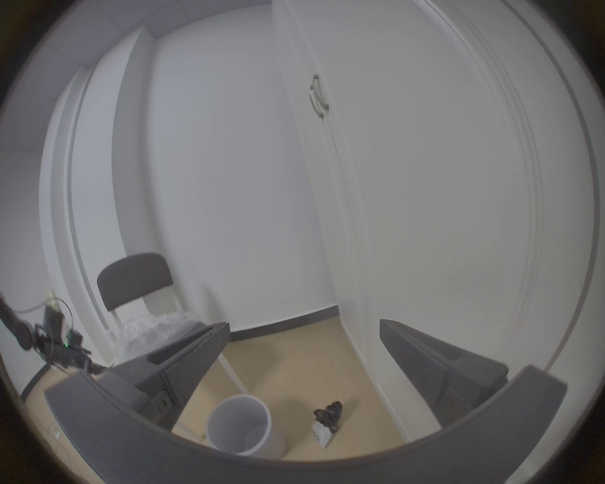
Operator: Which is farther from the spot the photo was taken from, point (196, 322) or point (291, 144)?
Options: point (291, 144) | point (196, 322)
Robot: point (291, 144)
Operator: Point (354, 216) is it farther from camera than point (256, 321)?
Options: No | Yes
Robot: No
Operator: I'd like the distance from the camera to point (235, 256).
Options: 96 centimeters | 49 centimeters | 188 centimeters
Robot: 96 centimeters
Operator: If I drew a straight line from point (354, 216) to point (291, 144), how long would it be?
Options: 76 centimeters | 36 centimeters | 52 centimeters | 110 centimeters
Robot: 76 centimeters
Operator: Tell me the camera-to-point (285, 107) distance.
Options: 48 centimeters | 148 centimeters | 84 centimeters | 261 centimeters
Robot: 84 centimeters
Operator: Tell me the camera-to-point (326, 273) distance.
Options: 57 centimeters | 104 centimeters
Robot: 104 centimeters
